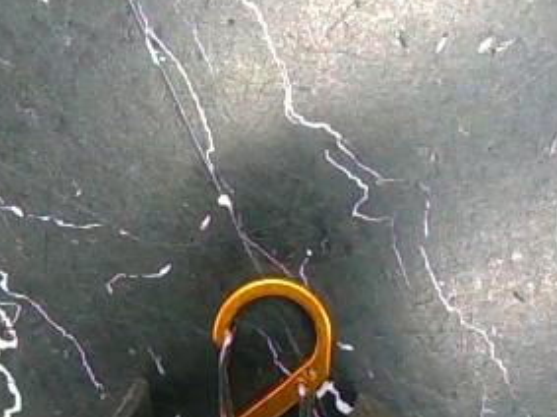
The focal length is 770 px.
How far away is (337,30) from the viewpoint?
0.143 metres

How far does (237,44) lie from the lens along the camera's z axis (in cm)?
14.3

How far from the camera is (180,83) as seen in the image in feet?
0.472

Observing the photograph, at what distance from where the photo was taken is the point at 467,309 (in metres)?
0.146

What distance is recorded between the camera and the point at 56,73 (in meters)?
0.144

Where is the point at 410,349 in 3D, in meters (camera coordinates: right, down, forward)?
(0.025, 0.027, 0.147)

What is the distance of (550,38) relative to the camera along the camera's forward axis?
14.2 cm

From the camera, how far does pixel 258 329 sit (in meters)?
0.147

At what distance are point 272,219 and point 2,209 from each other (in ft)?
0.169

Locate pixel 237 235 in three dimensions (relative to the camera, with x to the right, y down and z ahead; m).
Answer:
(-0.008, 0.005, 0.146)

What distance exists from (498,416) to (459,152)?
0.051 m

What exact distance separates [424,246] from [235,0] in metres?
0.056

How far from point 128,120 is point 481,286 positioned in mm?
72

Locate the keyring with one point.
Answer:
(270, 406)

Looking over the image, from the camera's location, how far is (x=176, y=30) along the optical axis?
0.470 ft
